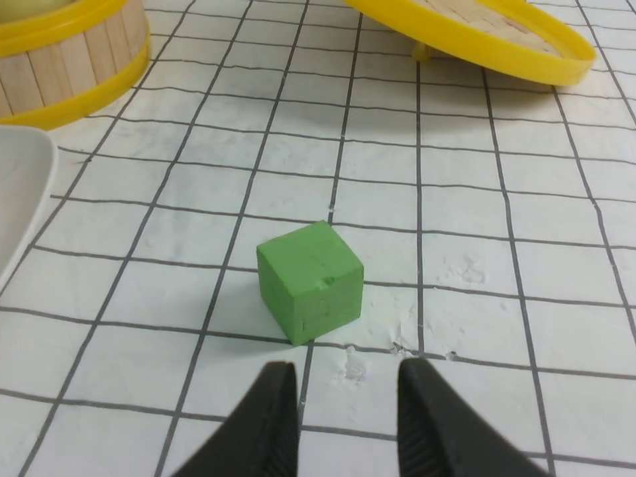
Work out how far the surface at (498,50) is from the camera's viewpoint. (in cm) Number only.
33.1

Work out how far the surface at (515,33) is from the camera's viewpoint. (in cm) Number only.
44.3

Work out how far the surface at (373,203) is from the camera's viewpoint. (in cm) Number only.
32.7

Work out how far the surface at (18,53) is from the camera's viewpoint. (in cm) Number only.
33.7

